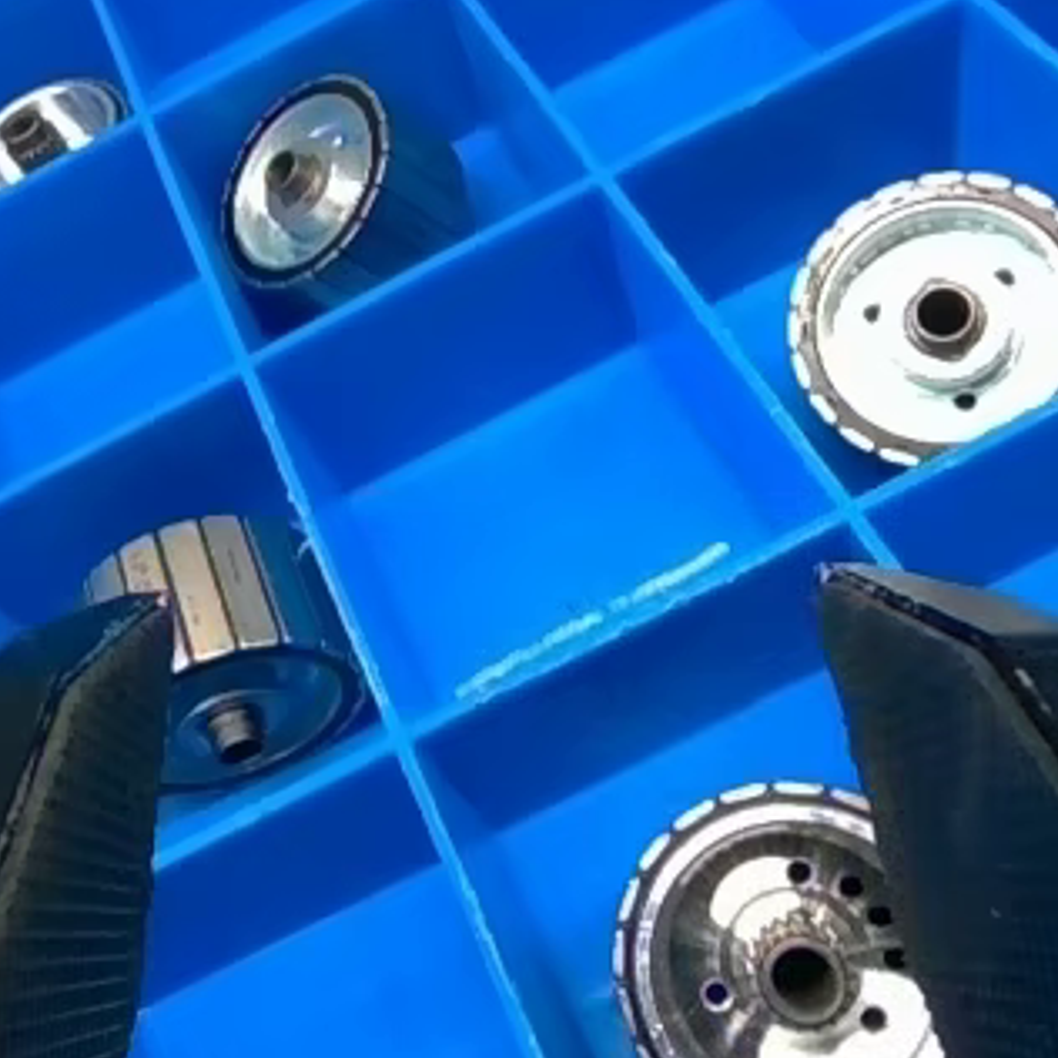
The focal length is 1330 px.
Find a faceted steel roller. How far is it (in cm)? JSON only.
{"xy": [269, 677], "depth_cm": 15.8}
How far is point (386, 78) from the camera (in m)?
0.21
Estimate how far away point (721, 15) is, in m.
0.22
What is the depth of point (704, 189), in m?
0.18
